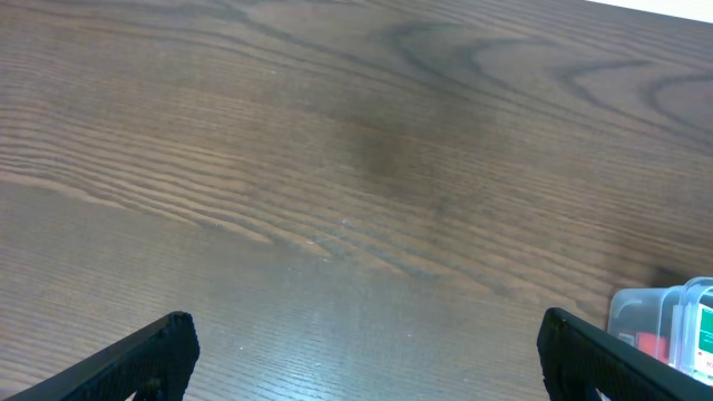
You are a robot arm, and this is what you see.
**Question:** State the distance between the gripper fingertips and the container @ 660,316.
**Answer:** Approx. 32.7cm.

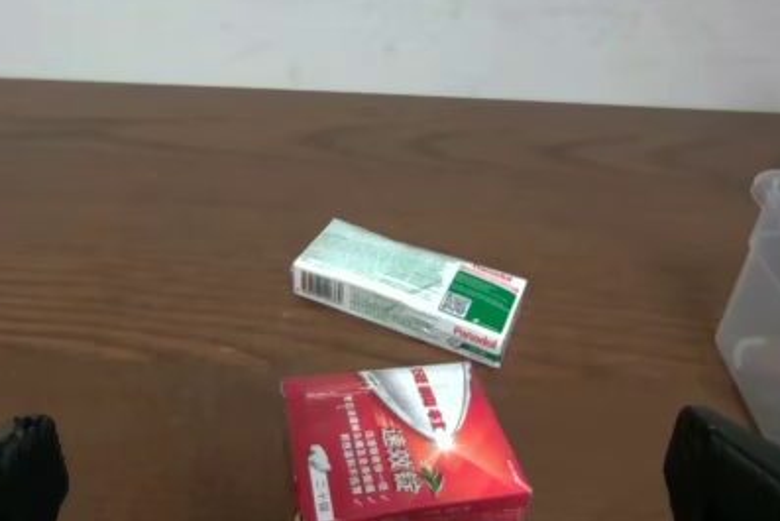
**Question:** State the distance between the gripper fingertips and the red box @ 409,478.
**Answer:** Approx. 15.3cm.

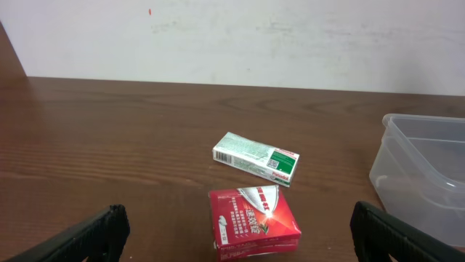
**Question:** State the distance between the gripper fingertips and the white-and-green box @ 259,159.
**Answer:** Approx. 23.9cm.

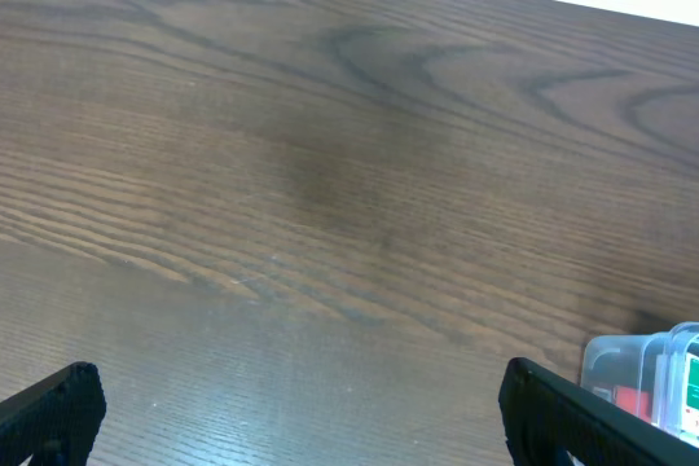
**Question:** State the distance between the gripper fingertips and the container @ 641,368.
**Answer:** Approx. 32.7cm.

